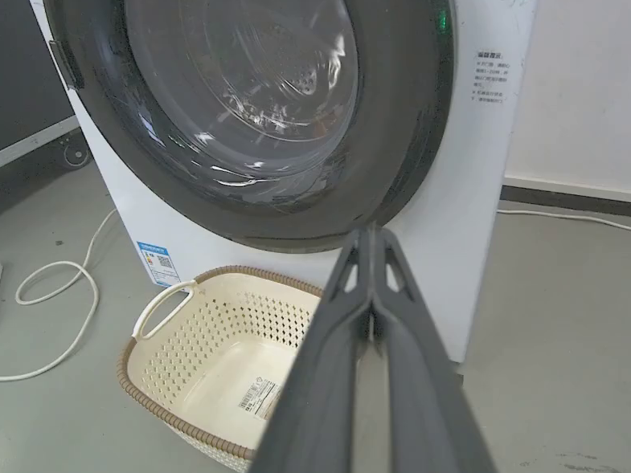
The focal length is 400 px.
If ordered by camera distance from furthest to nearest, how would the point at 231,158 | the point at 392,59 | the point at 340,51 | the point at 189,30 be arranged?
the point at 231,158
the point at 189,30
the point at 340,51
the point at 392,59

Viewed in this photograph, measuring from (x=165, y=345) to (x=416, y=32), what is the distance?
541 mm

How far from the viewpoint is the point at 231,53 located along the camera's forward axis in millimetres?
487

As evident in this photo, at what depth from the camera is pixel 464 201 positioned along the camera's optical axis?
433mm

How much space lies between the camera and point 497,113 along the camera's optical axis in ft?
1.182

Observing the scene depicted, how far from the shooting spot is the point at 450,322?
563 mm

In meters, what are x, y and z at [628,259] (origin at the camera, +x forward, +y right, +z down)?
(0.774, 0.673, 0.052)

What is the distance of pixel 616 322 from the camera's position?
2.174 ft

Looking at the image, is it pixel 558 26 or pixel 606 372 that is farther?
pixel 558 26

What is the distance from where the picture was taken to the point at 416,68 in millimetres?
332

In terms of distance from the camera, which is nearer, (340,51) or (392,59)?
(392,59)

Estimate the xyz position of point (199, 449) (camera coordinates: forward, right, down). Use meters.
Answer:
(0.561, -0.155, 0.287)

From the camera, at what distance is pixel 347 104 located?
1.428ft

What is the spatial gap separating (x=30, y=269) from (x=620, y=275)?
1.304m

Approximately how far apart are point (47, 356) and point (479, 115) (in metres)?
0.828

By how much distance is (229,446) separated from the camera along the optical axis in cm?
44.1

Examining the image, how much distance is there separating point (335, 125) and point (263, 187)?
12.9 cm

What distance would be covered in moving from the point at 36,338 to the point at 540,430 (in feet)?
2.938

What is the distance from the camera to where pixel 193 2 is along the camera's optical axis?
46.2 cm

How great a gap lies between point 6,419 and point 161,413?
38.2cm

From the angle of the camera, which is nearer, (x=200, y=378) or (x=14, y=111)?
(x=200, y=378)

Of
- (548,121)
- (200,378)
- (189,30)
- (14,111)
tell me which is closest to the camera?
(189,30)

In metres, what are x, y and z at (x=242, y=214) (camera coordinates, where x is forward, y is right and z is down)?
(0.547, -0.097, -0.030)
